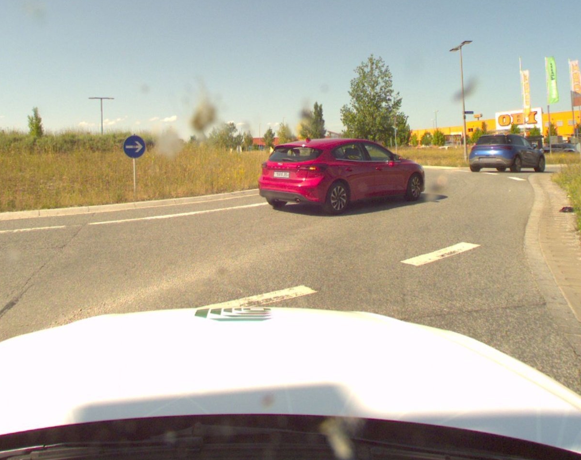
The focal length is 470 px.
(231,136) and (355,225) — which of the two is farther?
(231,136)

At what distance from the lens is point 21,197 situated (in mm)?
10479

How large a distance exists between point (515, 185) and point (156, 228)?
1104cm

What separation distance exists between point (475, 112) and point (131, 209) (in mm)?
23710

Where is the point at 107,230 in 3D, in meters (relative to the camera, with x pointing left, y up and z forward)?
(3.06, -0.04, 7.54)

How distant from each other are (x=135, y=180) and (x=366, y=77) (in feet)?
136

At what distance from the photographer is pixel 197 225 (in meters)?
8.05

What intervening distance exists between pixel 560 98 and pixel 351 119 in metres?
19.0

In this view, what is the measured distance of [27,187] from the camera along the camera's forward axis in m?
11.1

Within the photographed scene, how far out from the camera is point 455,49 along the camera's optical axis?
28.1 meters

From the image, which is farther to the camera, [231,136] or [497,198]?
[231,136]

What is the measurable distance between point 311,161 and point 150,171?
20.5 feet

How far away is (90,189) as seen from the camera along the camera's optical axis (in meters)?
10.8

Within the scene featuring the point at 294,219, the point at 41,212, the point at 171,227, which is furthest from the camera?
the point at 41,212

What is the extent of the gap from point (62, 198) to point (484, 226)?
28.4ft

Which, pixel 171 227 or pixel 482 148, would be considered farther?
pixel 482 148

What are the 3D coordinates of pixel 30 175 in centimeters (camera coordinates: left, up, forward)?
(734, 140, 1225)

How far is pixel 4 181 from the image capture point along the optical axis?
38.3 feet

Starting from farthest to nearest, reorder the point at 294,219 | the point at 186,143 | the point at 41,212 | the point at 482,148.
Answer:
the point at 186,143 > the point at 482,148 > the point at 41,212 > the point at 294,219

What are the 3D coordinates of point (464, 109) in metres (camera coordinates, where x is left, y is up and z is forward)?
(-9.88, 6.92, 27.78)

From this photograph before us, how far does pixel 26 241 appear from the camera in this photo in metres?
6.87

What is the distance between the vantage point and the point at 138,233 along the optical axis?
7.51 metres

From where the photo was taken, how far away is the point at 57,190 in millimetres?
11212
